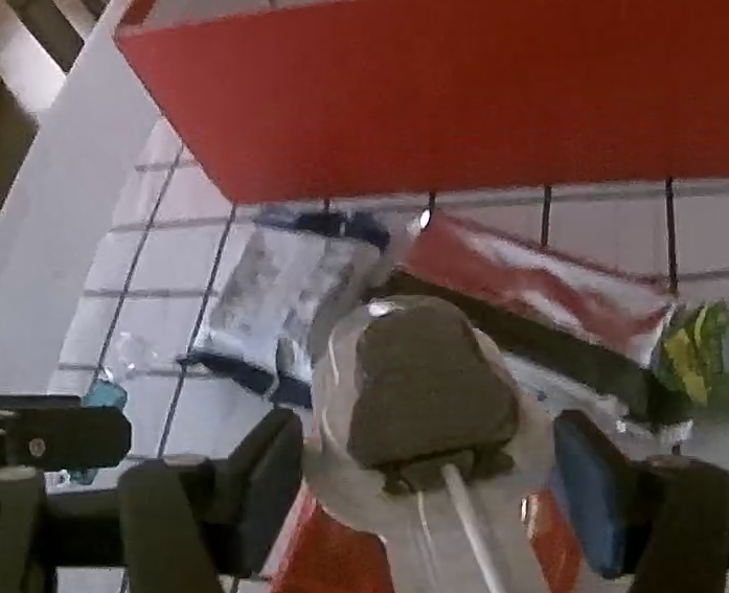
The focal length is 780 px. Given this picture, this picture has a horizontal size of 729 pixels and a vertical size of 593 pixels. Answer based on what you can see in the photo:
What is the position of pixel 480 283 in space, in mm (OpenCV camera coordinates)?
(39, -4, 261)

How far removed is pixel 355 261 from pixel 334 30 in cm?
9.1

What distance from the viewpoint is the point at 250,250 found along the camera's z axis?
31.7 cm

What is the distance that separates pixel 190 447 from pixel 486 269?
131 mm

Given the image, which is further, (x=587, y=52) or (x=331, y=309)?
(x=331, y=309)

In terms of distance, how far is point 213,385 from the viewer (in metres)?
0.306

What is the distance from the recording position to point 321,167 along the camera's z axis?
1.029 feet

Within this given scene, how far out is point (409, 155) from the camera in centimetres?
29.5

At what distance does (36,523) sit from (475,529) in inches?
2.79

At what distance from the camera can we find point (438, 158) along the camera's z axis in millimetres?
293

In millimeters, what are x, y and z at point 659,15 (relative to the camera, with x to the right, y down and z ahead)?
(85, -81, 205)

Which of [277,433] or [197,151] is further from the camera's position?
[197,151]

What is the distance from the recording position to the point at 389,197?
32.4 centimetres

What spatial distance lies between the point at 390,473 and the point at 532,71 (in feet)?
0.501

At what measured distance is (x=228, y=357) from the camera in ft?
0.965

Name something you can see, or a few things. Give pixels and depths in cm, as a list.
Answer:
- red cardboard box (530, 78): 24.2 cm
- red-and-silver bar (541, 298): 25.0 cm
- chocolate lollipop (431, 397): 14.5 cm
- white-and-blue packet (290, 309): 28.8 cm
- green-wrapped sweet (719, 361): 21.8 cm

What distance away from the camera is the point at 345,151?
301 millimetres

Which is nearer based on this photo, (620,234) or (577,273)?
(577,273)
